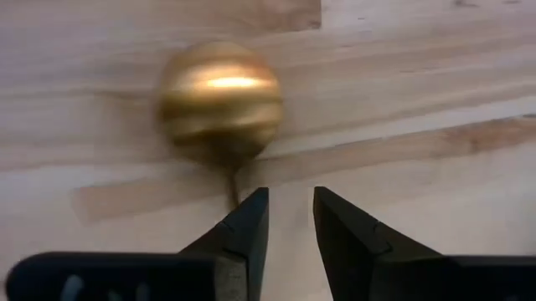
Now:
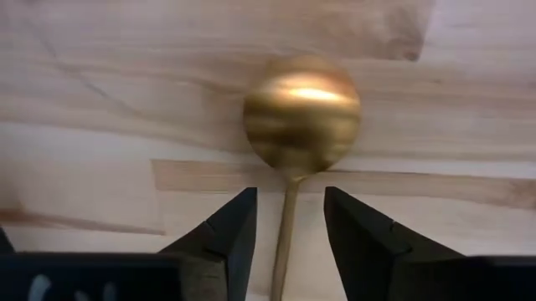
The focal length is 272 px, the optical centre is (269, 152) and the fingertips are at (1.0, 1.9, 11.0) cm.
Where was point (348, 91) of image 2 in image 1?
[264, 72]
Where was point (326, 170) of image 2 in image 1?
[259, 159]
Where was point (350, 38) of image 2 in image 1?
[248, 16]
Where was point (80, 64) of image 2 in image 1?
out of view
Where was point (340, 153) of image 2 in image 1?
[269, 138]
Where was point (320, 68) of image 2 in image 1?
[229, 53]
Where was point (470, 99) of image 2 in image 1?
[382, 57]
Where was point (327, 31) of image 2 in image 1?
[222, 14]
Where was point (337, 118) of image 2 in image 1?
[260, 102]
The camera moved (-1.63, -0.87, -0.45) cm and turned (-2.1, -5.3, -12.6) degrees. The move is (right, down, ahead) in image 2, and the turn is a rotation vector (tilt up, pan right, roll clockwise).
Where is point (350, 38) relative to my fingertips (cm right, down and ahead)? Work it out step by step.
In image 1: (248, 16)
Lens distortion: small
Without the rotation = (248, 16) rotated by (2.1, 5.3, 12.6) degrees = (305, 4)
Shift in x = 305 - 350 = -45 px
Pixels from centre = 305 - 269 = 36 px
Depth = (focal length · move right - pixels from centre · move ahead) / shift = (272 · (-1.63) - 36 · (-0.45)) / (-45) = (-443.36 - (-16.2)) / (-45) = -427.16 / (-45) = 9.5 cm
Right of the camera = (x - centre x) · depth / focal length = (350 - 269) · 9.5 / 272 = 2.8 cm
Down from the camera = (y - centre y) · depth / focal length = (38 - 152) · 9.5 / 272 = -4.0 cm
From the fingertips = (right, down, depth) - fingertips = (2.8, -4.0, 9.5) - (1.0, 1.9, 11.0) = (1.8, -5.9, -1.5) cm
Between the fingers? no
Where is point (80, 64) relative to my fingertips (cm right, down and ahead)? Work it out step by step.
In image 1: out of view, so can't triangulate
Estimated depth ≈ 9.3 cm
Right of the camera = (x - centre x) · depth / focal length = (80 - 269) · 9.3 / 272 = -6.5 cm
Down from the camera = (y - centre y) · depth / focal length = (64 - 152) · 9.3 / 272 = -3.0 cm
From the fingertips = (right, down, depth) - fingertips = (-6.5, -3.0, 9.3) - (1.0, 1.9, 11.0) = (-7.5, -4.9, -1.7) cm
Between the fingers? no
